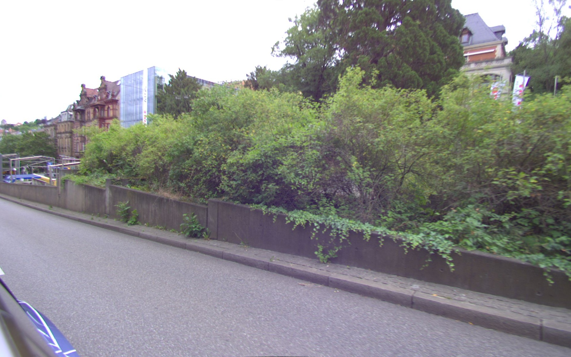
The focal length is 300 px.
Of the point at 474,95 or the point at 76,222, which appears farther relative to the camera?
the point at 76,222

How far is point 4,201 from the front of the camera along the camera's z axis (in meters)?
22.2

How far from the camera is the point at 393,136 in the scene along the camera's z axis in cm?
508

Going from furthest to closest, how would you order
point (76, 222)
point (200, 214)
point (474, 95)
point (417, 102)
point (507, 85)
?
point (76, 222), point (200, 214), point (417, 102), point (474, 95), point (507, 85)

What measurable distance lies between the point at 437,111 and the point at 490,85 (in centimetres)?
104

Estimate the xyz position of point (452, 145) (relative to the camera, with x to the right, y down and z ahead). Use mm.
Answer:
(3043, -558, 5271)

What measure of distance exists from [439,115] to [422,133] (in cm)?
82

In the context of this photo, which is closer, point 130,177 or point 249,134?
point 249,134

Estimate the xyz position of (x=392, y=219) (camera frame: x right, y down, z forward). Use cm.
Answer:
(189, 69, 503)

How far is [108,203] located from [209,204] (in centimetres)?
595

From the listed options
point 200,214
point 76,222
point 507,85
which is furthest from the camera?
point 76,222

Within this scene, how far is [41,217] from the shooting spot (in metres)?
12.6

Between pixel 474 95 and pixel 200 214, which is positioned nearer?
pixel 474 95

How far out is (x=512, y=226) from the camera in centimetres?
388

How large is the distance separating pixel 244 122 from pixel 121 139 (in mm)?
6923

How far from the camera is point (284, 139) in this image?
20.0 ft

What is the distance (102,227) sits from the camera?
9.71 metres

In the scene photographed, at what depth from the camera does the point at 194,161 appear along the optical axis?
7.43 metres

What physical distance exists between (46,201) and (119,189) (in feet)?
33.0

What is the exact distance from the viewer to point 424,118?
17.4 feet

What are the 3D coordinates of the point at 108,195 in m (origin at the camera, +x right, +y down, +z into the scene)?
(-6.22, 0.64, 10.68)

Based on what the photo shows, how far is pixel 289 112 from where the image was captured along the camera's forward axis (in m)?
5.63

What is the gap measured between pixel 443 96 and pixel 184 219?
245 inches
